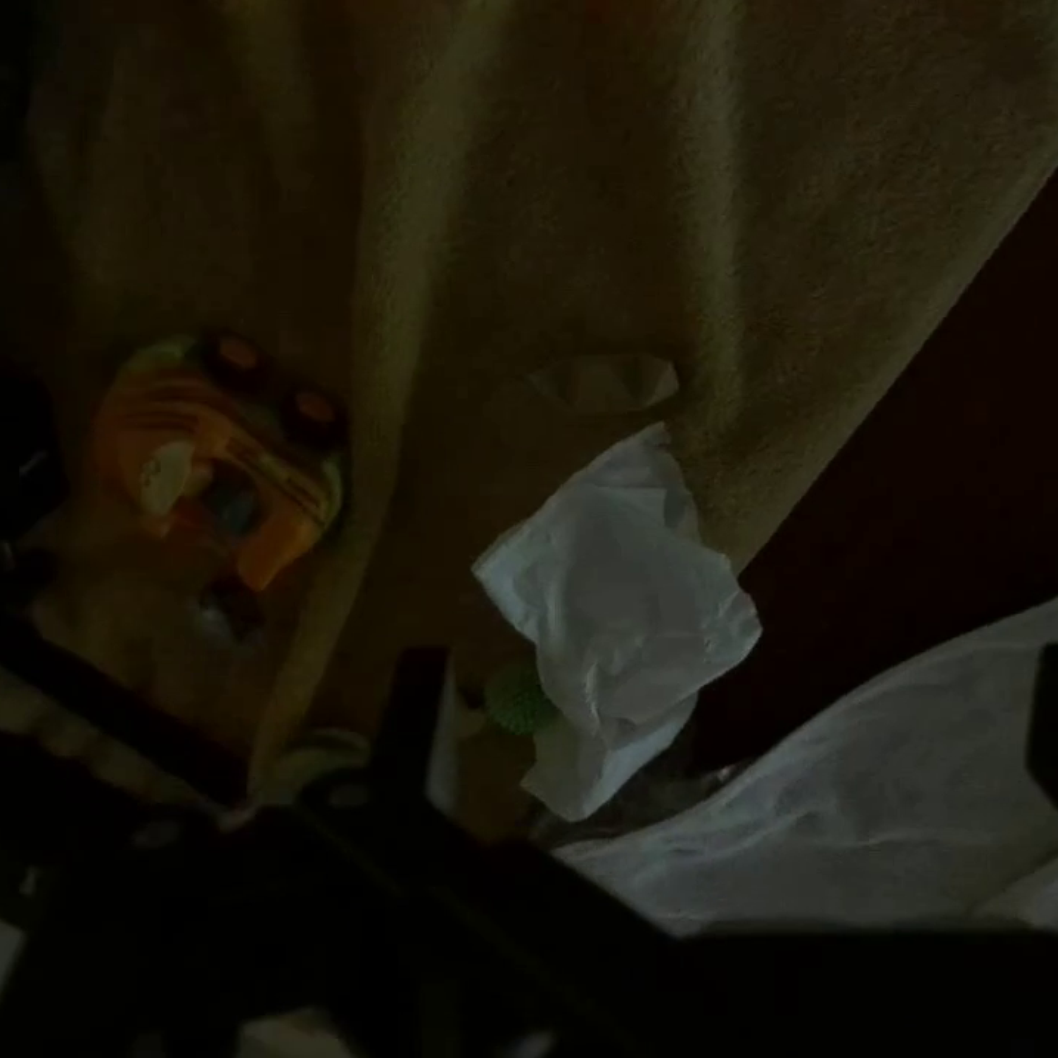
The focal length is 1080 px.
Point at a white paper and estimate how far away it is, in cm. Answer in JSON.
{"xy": [607, 585], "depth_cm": 50.5}
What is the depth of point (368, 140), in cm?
44.2
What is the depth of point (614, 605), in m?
0.508
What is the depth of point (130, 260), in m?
0.493
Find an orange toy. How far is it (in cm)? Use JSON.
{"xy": [220, 459], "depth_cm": 48.9}
